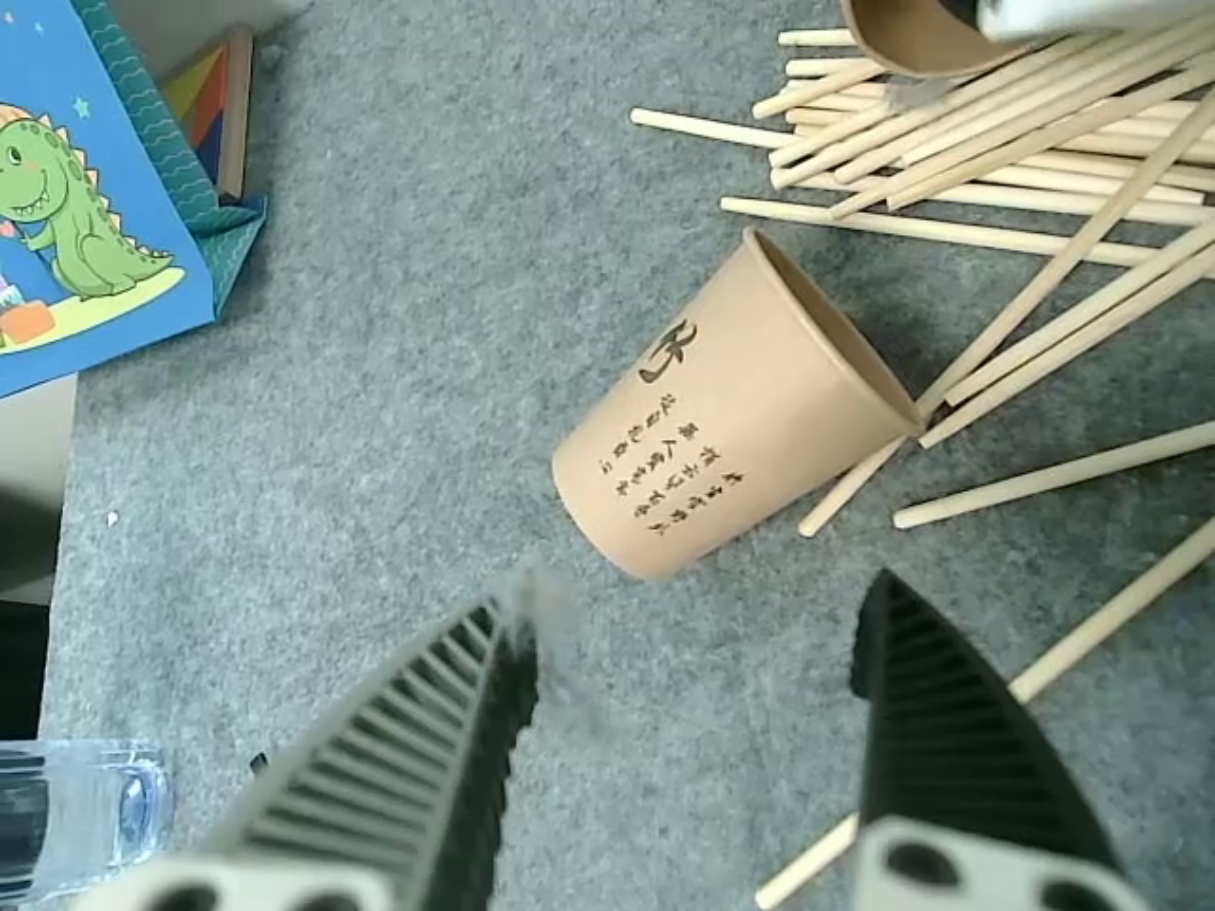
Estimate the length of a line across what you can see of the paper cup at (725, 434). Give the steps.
Actual size ≈ 10.7 cm
Edge pixels: (604, 553), (845, 318)
Size in the image = √((845 - 604)² + (553 - 318)²) = 337 px
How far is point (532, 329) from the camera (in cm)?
34.0
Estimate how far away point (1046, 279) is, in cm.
24.2
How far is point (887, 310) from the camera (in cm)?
27.0
